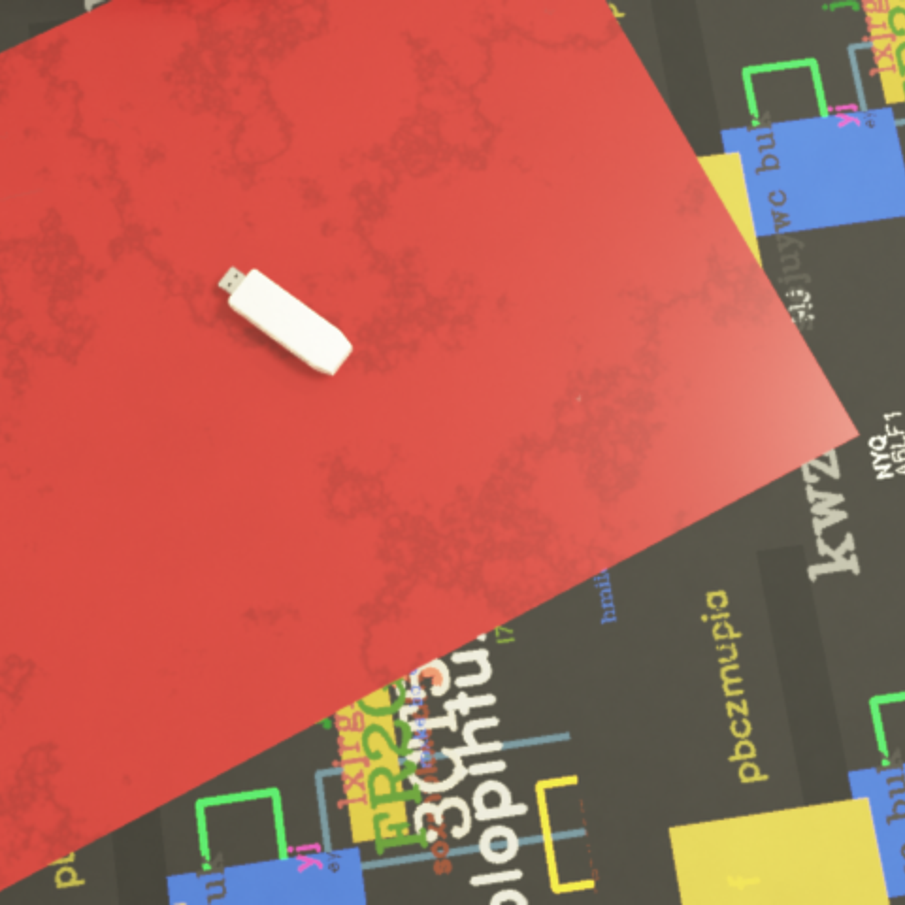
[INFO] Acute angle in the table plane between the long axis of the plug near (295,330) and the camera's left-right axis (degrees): 36
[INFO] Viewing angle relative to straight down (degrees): 9
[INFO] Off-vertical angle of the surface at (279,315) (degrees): 90
